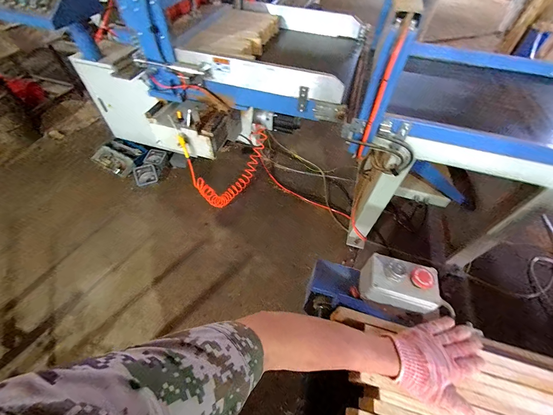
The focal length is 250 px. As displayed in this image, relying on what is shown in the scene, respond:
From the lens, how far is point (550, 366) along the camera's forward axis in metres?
0.457

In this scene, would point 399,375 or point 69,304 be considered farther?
point 69,304

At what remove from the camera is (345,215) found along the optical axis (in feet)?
5.924

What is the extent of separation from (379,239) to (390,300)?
138.4cm

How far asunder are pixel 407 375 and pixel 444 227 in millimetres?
1441

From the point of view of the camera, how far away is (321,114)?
3.727 feet

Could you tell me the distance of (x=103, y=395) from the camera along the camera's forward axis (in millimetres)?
185

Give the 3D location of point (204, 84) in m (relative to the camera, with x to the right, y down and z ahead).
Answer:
(-0.352, -0.601, 1.201)

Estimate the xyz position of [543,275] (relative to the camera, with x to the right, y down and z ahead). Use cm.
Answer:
(180.3, 45.8, 165.9)

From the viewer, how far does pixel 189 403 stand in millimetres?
223

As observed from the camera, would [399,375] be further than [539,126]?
No

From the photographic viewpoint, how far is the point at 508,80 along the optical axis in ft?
4.078

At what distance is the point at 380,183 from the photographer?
122.4 centimetres

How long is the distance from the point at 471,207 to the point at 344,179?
0.876 meters

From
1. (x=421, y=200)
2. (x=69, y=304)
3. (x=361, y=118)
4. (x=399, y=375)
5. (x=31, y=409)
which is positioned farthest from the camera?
(x=421, y=200)

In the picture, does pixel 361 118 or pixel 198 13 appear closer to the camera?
pixel 361 118

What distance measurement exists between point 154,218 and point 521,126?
2.238 metres

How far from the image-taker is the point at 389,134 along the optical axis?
3.195 feet

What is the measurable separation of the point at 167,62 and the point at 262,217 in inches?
39.65

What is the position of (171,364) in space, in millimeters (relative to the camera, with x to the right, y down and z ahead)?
(-100, 150, 234)

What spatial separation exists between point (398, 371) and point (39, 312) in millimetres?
1773

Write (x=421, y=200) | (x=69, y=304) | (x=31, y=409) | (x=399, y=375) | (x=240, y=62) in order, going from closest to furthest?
(x=31, y=409) → (x=399, y=375) → (x=240, y=62) → (x=69, y=304) → (x=421, y=200)

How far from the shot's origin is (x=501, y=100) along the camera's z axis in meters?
1.285
